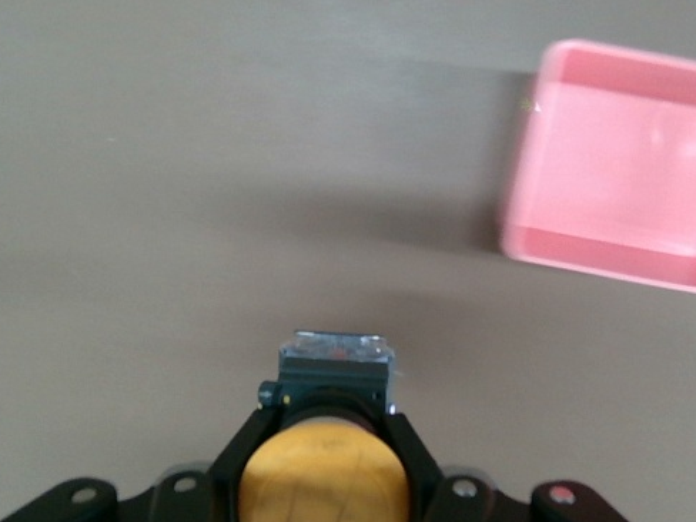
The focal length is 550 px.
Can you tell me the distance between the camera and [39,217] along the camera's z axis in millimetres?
365

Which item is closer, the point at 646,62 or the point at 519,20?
the point at 646,62

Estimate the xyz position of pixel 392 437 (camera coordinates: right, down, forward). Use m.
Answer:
(0.012, 0.046, 0.144)

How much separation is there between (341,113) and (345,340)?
190 mm

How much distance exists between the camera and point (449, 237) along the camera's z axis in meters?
0.35

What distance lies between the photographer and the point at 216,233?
1.176 ft

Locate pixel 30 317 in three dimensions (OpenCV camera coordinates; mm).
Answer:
(-214, 38, 380)

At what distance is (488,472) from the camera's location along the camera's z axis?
1.243 ft

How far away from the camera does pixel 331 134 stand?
34.0cm

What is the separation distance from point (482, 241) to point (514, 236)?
60mm

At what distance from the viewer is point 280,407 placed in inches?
6.33

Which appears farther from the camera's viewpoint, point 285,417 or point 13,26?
point 13,26

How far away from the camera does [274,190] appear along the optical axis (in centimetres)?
35.0

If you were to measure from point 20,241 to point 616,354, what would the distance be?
399 mm

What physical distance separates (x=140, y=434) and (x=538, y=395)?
274mm

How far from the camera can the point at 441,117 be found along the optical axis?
33.3cm

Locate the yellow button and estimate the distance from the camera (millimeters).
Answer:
(324, 499), 124 millimeters
